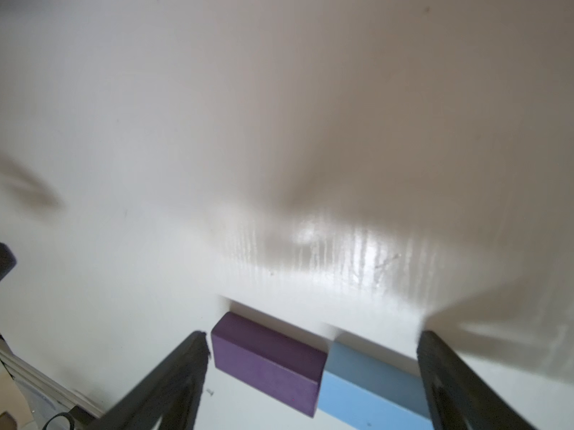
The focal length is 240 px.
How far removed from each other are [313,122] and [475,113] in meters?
0.049

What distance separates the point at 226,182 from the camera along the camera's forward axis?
4.25 inches

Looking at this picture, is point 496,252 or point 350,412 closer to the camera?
point 496,252

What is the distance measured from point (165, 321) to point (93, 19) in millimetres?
155

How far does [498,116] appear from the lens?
6.2cm

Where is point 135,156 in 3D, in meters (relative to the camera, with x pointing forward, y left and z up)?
(0.124, 0.073, 0.026)

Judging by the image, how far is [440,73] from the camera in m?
0.065

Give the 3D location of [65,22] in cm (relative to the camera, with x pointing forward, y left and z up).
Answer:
(11.3, 9.5, 7.8)

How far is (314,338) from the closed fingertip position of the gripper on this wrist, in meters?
0.028

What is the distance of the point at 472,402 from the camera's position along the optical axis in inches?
2.38

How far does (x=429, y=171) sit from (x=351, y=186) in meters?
0.026

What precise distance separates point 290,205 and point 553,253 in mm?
88

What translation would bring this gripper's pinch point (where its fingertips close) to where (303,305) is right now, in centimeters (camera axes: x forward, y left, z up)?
(2.2, 0.1, 0.9)

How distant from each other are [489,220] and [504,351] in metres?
0.051

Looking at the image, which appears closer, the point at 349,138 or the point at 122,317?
the point at 349,138

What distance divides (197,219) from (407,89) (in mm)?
103

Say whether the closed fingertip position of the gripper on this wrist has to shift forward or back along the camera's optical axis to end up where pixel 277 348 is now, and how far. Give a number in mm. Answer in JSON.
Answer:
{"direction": "forward", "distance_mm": 26}

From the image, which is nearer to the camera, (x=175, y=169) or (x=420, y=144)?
(x=420, y=144)

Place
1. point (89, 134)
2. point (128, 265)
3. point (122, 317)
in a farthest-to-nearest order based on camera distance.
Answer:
point (122, 317) → point (128, 265) → point (89, 134)

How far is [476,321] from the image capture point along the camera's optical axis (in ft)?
0.278

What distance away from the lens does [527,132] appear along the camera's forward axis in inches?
2.40

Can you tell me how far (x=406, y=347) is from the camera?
0.332 ft

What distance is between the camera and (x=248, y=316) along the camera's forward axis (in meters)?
0.135

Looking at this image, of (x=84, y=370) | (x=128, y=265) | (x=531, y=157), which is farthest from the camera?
(x=84, y=370)

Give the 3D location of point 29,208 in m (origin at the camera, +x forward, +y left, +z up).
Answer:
(0.186, 0.180, 0.005)

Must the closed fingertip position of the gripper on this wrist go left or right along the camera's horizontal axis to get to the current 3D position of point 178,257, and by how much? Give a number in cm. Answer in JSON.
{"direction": "left", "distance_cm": 6.8}

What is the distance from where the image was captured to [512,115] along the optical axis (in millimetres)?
61
